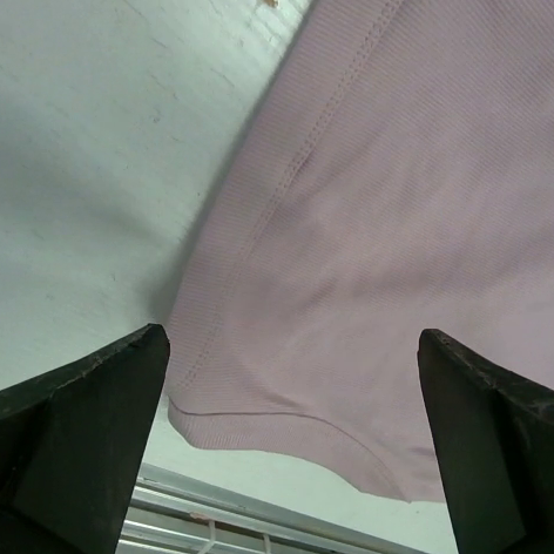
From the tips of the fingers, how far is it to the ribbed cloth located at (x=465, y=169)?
4.4 in
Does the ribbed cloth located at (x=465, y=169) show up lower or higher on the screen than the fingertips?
higher
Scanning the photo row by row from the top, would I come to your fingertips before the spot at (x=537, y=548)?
yes
